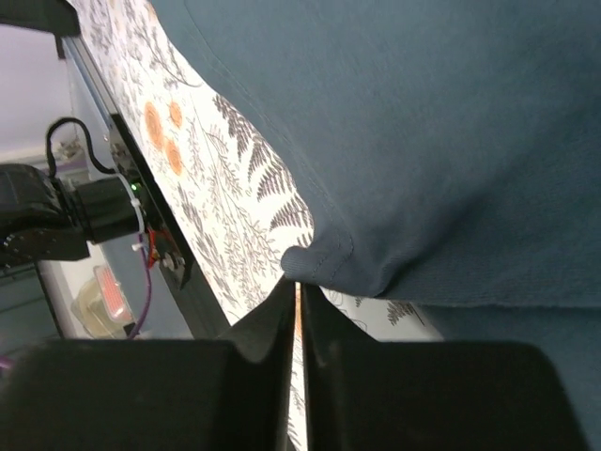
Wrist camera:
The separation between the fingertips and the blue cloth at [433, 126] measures 83 mm.
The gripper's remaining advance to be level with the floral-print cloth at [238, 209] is 74 mm.
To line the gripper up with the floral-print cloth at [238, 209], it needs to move 37 mm left.
